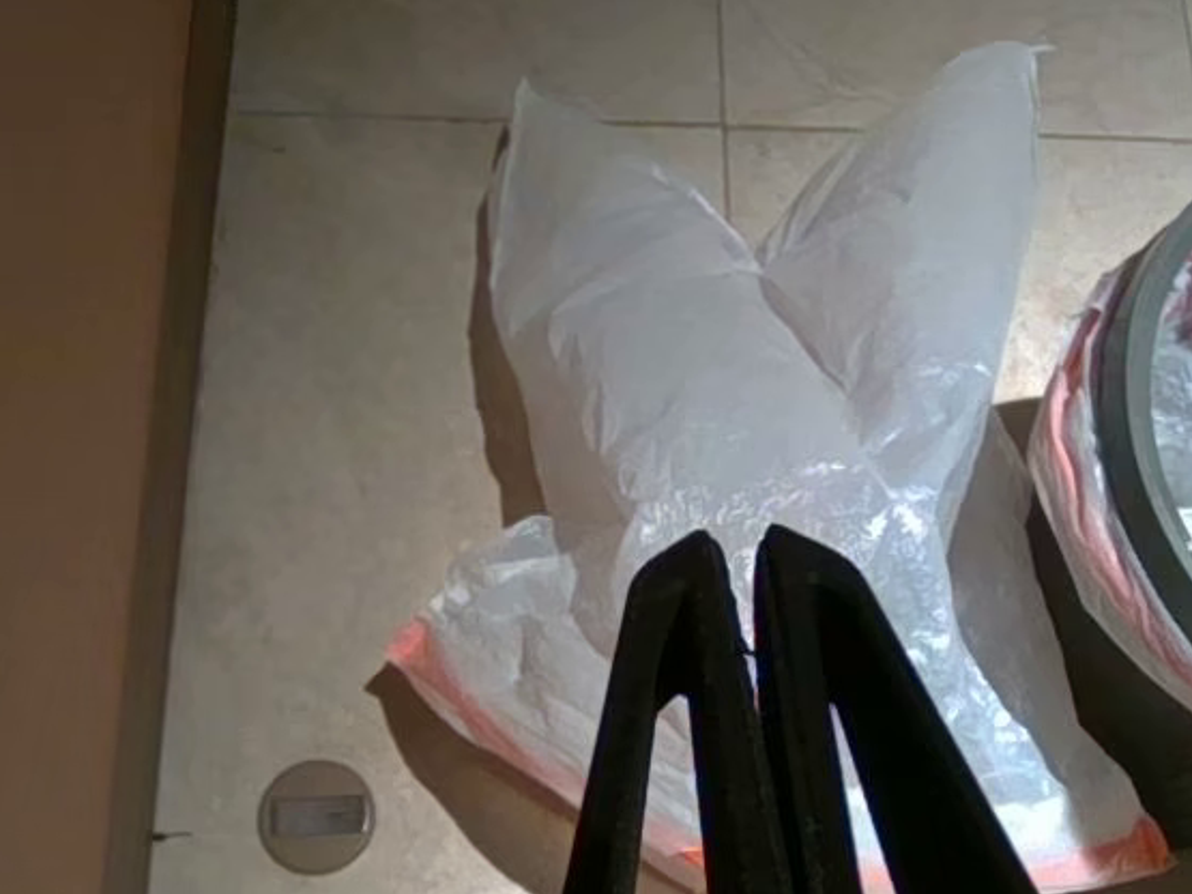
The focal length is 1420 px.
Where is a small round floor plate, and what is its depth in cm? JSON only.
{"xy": [316, 819], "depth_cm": 76.4}
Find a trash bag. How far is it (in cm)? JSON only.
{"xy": [754, 383], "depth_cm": 62.1}
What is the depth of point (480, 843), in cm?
76.7
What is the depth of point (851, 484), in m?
0.586
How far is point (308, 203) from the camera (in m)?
0.907
